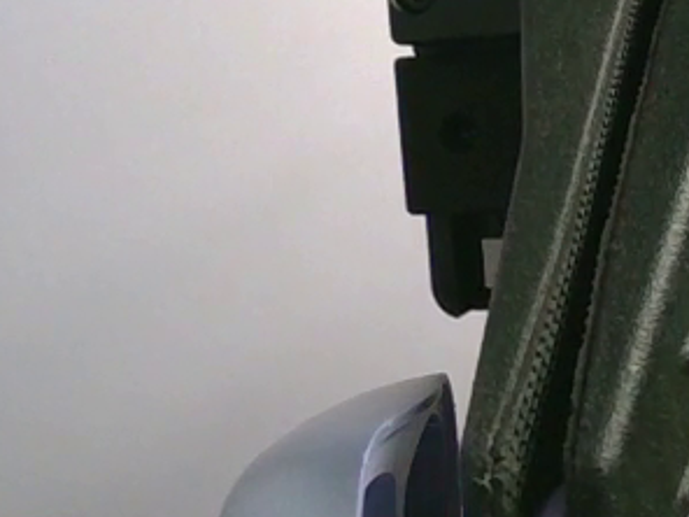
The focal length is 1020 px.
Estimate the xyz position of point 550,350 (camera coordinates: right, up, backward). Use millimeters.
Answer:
(18, -8, -86)

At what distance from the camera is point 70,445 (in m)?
0.84

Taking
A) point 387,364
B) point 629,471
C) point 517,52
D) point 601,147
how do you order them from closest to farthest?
1. point 629,471
2. point 601,147
3. point 517,52
4. point 387,364

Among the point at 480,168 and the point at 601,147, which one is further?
the point at 480,168

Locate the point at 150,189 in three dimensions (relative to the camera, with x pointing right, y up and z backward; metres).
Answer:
(-0.142, 0.053, -0.813)

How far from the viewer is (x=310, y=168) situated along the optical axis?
0.77 meters

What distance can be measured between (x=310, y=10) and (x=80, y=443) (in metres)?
0.37

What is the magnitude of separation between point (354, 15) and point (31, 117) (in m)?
0.27

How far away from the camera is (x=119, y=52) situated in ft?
2.69

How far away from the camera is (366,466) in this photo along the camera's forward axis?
0.08 metres

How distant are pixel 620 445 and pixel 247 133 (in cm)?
72.4

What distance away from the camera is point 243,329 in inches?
31.14

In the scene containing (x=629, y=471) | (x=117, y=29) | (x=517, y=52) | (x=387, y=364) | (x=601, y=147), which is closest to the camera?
(x=629, y=471)

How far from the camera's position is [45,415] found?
2.769 feet

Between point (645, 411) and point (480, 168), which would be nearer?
point (645, 411)

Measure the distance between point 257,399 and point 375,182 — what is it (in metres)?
0.18

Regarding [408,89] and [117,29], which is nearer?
[408,89]

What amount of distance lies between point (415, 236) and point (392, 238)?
18 mm

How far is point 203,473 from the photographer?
0.80 metres

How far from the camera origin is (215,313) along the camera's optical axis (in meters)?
0.80

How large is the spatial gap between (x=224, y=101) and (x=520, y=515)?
733 millimetres

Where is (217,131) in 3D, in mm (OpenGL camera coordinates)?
(-91, 96, -795)

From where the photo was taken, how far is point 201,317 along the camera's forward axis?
0.80m
